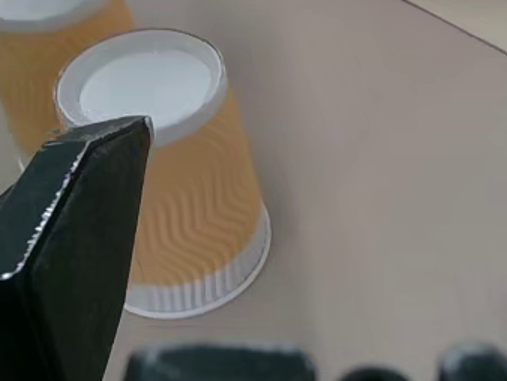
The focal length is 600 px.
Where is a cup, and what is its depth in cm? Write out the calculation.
Position in the image: (201, 245)
Edge pixels: (123, 35), (214, 307)
Size in pixels = sqrt((214 - 123)**2 + (307 - 35)**2) = 287 px
Actual size ~ 10.2 cm
Distance from the camera = focal length * actual size / size in pixels = 600 * 10.2 / 287 = 21.3 cm
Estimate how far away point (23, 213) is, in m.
0.07
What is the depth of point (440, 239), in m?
0.24
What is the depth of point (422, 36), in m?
0.34
